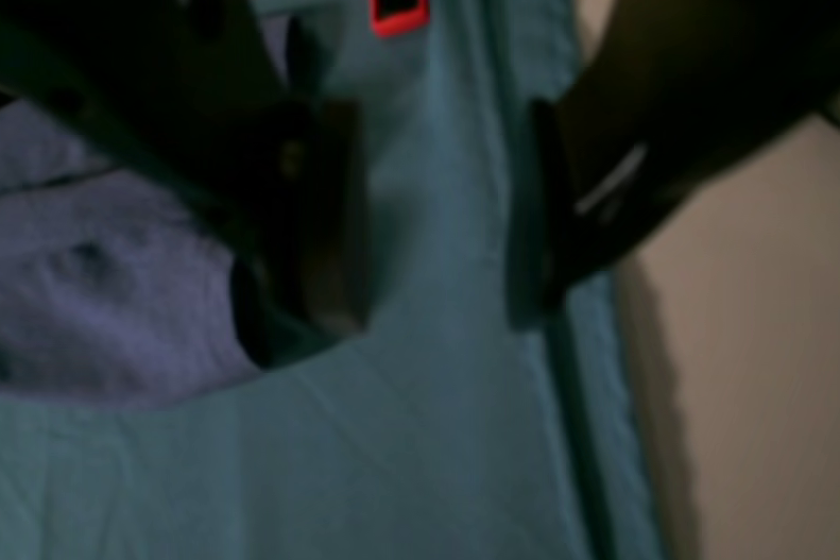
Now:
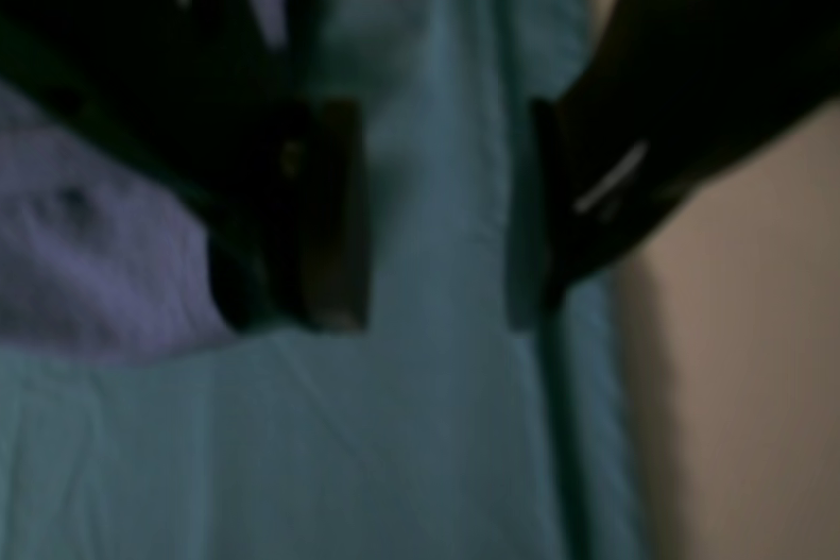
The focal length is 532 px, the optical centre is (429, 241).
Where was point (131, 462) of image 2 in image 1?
[164, 502]
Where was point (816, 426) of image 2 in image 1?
[810, 415]
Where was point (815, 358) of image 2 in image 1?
[803, 353]
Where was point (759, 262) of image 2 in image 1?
[745, 269]
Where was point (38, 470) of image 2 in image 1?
[71, 517]
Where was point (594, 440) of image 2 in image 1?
[610, 444]
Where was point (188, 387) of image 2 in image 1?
[216, 423]
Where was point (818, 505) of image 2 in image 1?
[818, 487]
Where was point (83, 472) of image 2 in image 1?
[116, 515]
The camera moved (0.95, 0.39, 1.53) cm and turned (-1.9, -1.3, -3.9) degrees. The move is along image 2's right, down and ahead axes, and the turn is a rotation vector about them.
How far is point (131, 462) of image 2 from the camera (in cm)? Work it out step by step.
Same point in image 1: (164, 502)
Lens distortion: too large to triangulate
Depth by eye ~ 26.1 cm
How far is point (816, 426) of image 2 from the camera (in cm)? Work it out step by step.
Same point in image 1: (810, 415)
Lens distortion: too large to triangulate
Depth by eye ~ 16.0 cm
